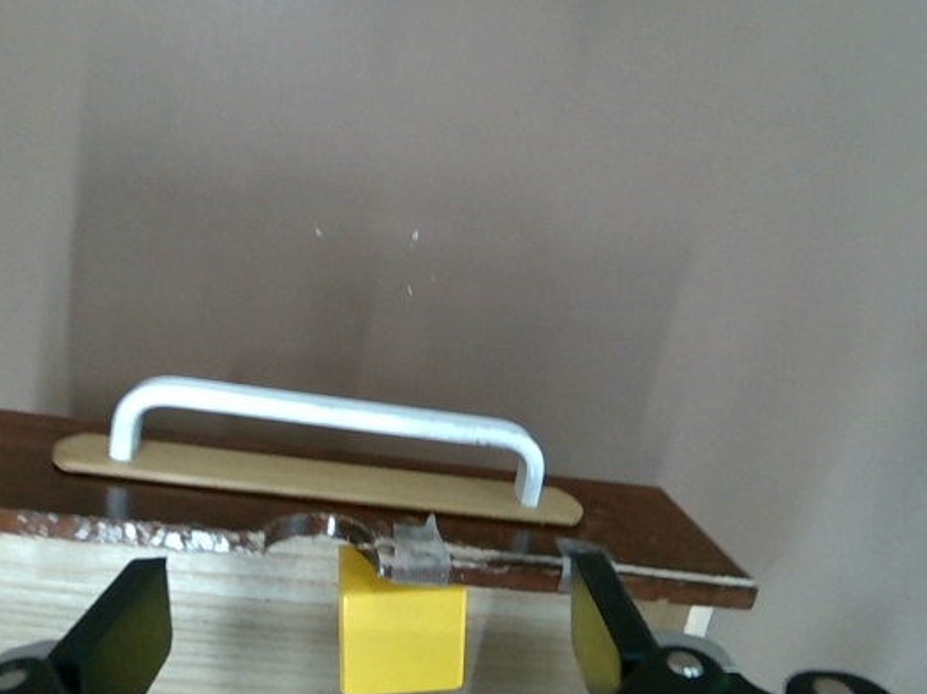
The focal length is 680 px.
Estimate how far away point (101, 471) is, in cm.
23.8
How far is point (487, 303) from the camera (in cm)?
40.3
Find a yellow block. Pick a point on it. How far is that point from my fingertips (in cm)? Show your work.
Where the fingertips would meet: at (371, 568), depth ≈ 16.4 cm
Yellow block: at (402, 633), depth ≈ 25.5 cm
Forward = object depth − fingertip depth = 25.5 − 16.4 = 9.1 cm
Right of the fingertips ≈ 0.6 cm
Down from the fingertips ≈ 5.8 cm
Straight-line distance = √(forward² + right² + down²) = √(9.1² + 0.6² + 5.8²) = 10.8 cm
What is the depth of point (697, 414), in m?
0.44
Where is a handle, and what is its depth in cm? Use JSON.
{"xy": [163, 391], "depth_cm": 24.4}
